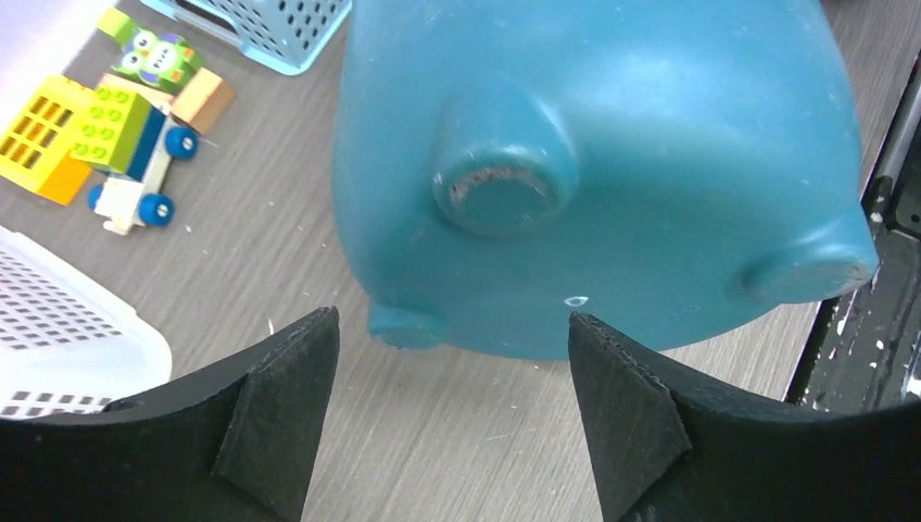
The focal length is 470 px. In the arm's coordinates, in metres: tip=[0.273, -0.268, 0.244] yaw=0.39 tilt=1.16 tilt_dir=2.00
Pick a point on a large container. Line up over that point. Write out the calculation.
Large container: pixel (596, 157)
Going straight down, the gripper lands at: (479, 368)
Offset right in the image ≈ 0.042 m
Offset up in the image ≈ 0.040 m
Image right, in the arm's axes = (cos(yaw), sin(yaw)) = (cos(0.39), sin(0.39)) = (0.925, 0.380)
Image up, in the arm's axes = (-sin(yaw), cos(yaw)) = (-0.380, 0.925)
Move = offset right · image right + offset up · image up = 0.042 · (0.925, 0.380) + 0.040 · (-0.380, 0.925) = (0.024, 0.053) m
Goal = tip + move = (0.273, -0.268) + (0.024, 0.053) = (0.297, -0.215) m
Length of the move = √(0.024² + 0.053²) = 0.058 m
Already lined up (within 0.02 m)? 0.058 ≥ 0.02, so no
